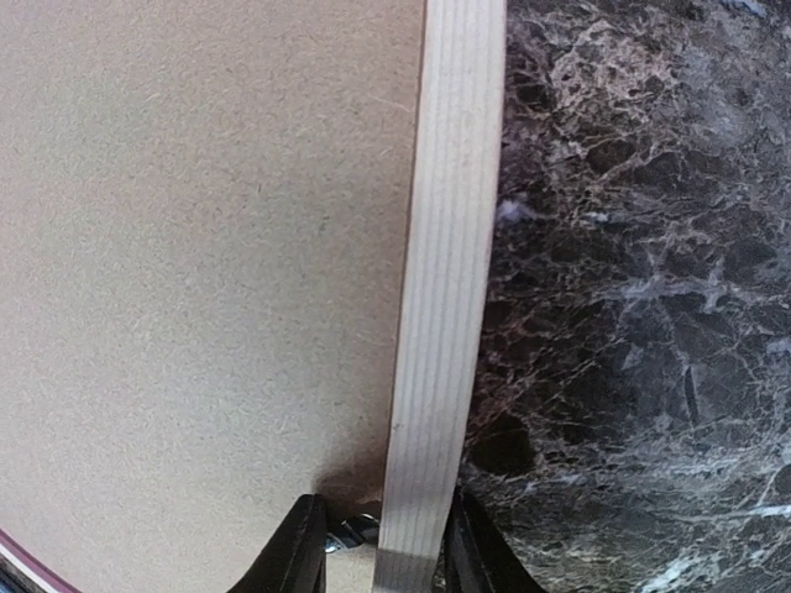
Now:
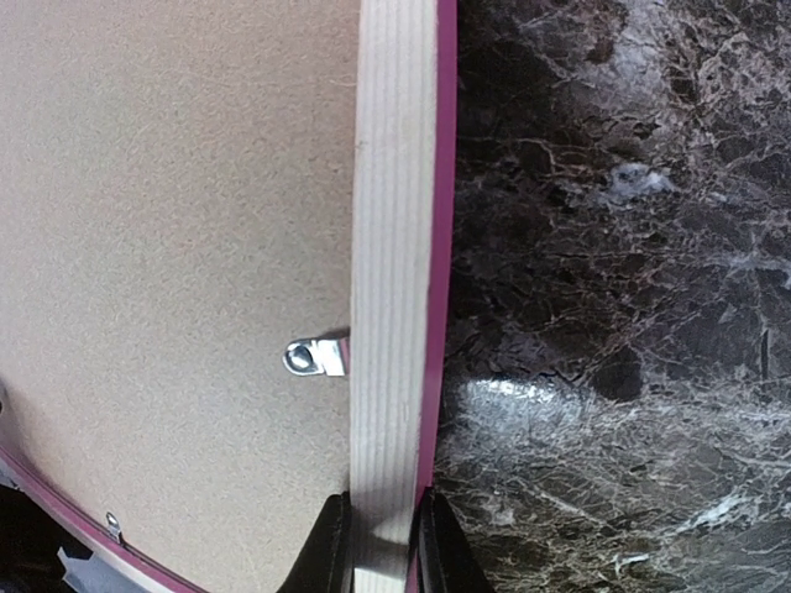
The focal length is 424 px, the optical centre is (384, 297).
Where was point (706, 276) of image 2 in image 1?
[595, 315]
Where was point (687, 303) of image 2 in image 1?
[575, 351]
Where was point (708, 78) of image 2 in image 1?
[564, 78]
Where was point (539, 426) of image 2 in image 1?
hidden
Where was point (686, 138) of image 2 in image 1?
[543, 153]
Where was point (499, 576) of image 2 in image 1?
out of view
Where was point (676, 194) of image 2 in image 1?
[540, 222]
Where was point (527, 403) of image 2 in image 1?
hidden
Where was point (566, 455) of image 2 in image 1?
hidden
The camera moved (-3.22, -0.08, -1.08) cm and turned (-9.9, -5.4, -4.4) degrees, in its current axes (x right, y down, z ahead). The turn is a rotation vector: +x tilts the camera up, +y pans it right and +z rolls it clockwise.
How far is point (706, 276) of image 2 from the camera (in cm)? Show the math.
Same point in image 1: (595, 315)
Lens distortion: too large to triangulate
Estimated depth ≈ 9.1 cm
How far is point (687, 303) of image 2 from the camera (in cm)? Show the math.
Same point in image 1: (575, 351)
Lens distortion: too large to triangulate
Estimated depth ≈ 9.5 cm
